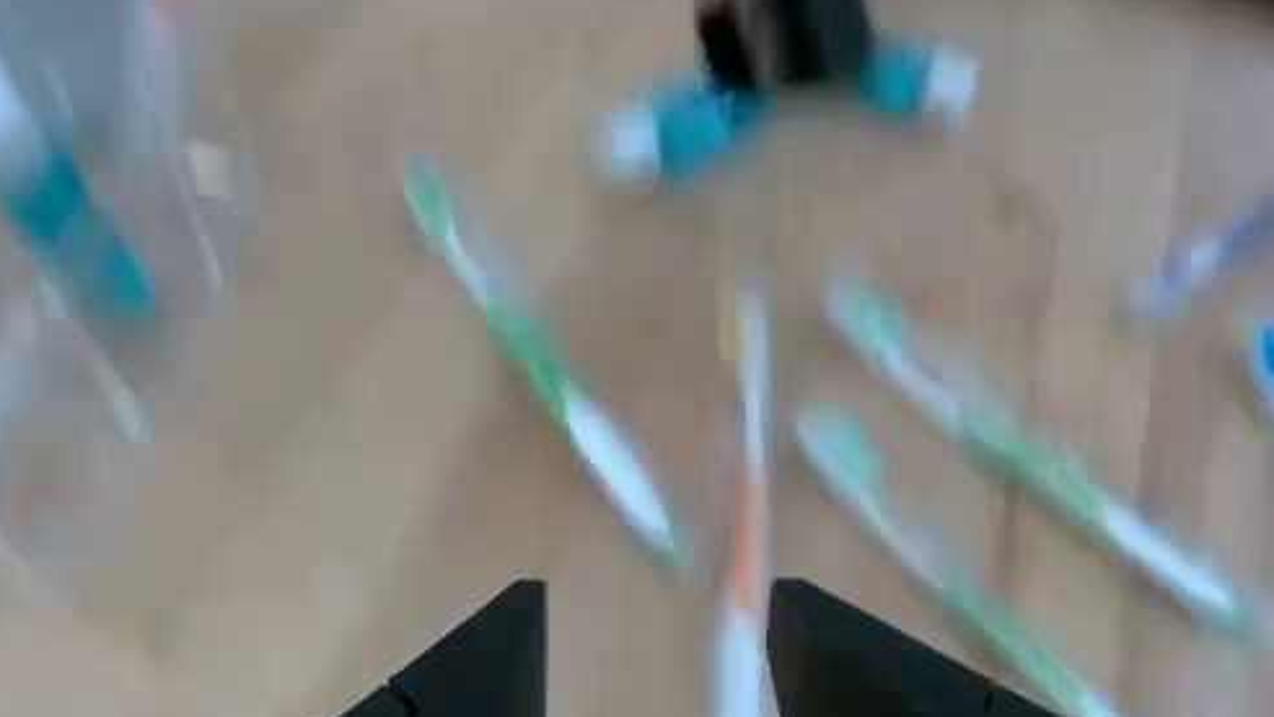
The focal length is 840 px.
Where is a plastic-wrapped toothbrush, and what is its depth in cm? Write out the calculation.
Location: (980, 425)
Endpoints: (831, 295), (1244, 636)
Span in pixels = √((1244 - 831)² + (636 - 295)²) = 536 px
True span ≈ 18.8 cm
Depth = focal length × true span / span in pixels = 840 × 18.8 / 536 = 29.5 cm
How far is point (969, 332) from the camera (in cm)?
33.5
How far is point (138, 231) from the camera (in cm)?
31.4
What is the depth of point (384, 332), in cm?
30.7
